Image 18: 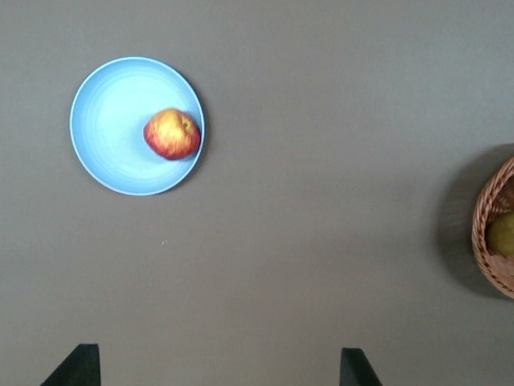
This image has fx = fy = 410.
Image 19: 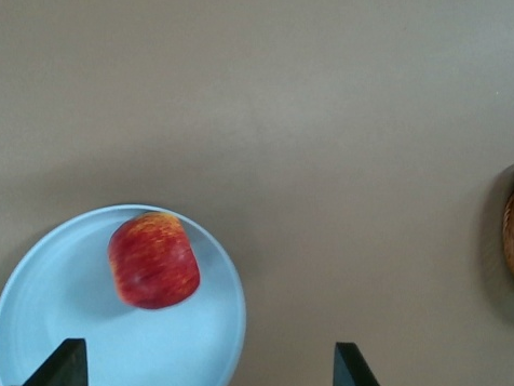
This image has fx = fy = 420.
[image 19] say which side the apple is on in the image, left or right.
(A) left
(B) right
(A) left

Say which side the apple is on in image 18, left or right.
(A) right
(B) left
(B) left

